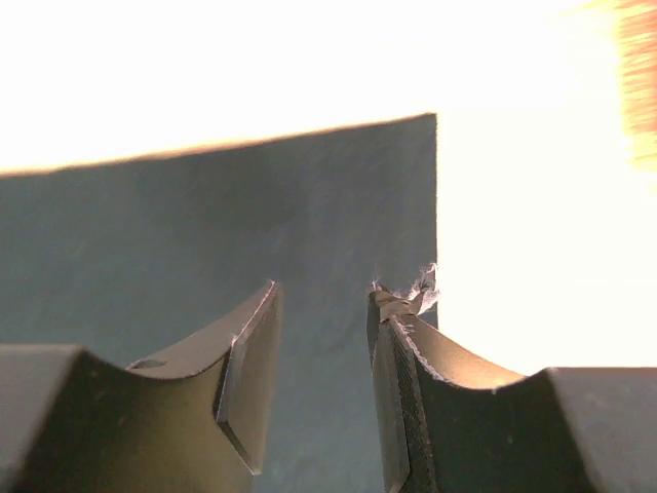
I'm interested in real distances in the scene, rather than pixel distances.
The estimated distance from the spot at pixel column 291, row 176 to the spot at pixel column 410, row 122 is 6.5 centimetres.
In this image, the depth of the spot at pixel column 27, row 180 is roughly 18.8 centimetres.
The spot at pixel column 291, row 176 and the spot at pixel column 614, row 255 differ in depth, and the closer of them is the spot at pixel column 291, row 176.
